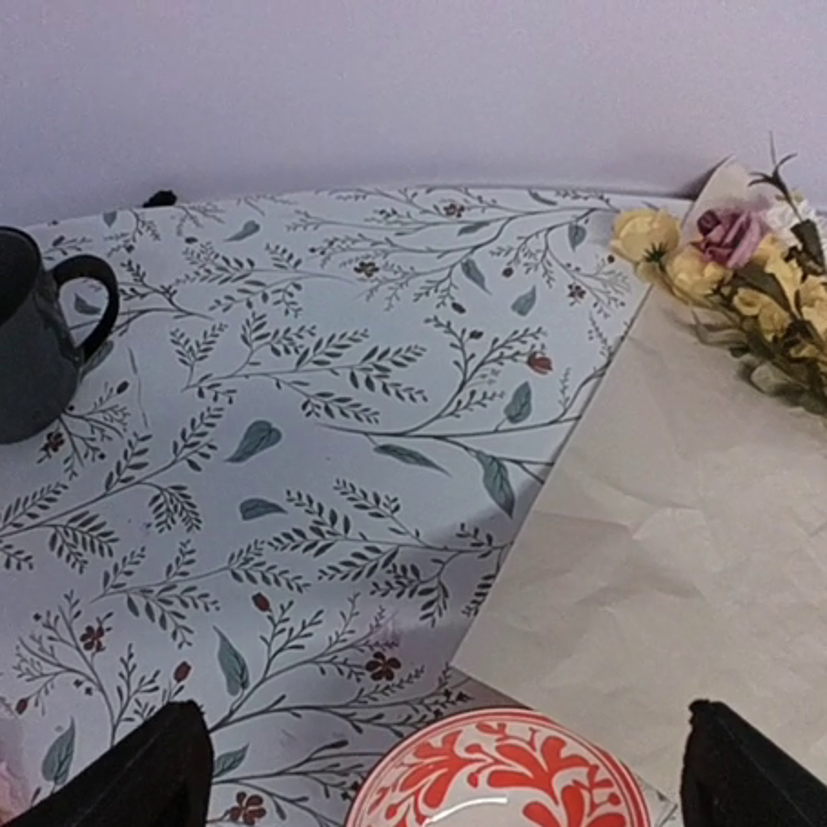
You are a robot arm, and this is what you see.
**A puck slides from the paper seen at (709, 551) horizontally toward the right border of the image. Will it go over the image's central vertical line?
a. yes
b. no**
b

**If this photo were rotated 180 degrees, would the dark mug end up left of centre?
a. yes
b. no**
b

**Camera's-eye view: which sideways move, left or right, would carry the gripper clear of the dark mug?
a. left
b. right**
b

